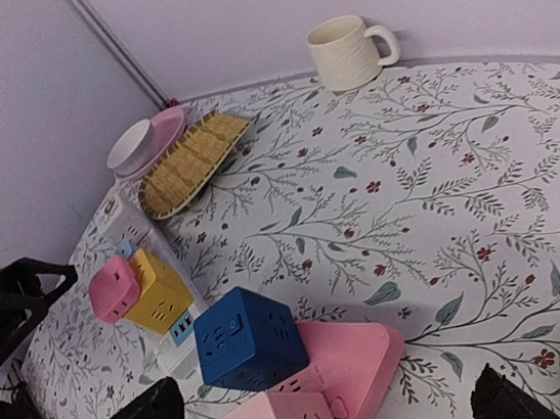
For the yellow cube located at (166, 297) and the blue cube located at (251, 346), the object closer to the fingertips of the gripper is the blue cube.
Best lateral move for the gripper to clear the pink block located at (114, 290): right.
